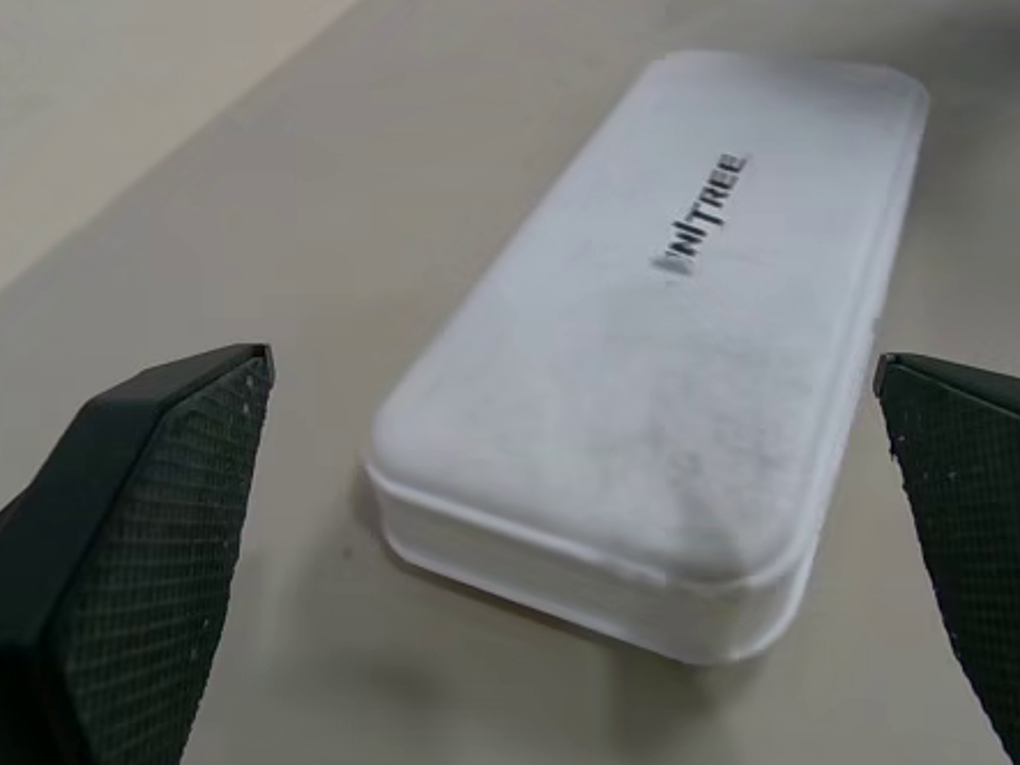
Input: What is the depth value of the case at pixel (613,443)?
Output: 163 mm
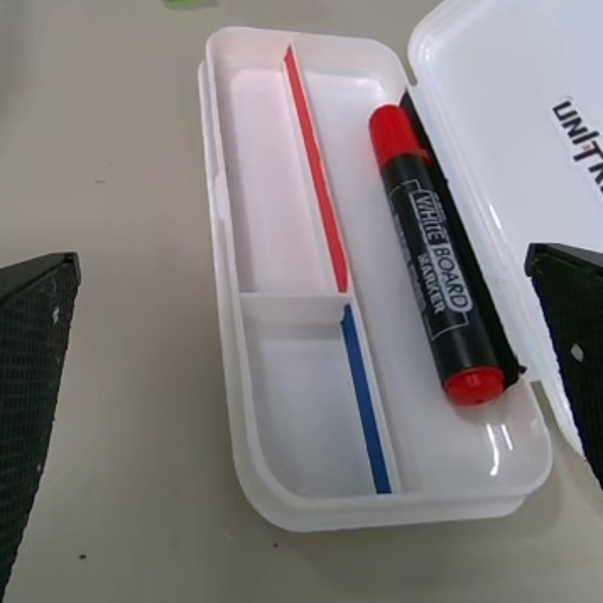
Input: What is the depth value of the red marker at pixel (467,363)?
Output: 202 mm
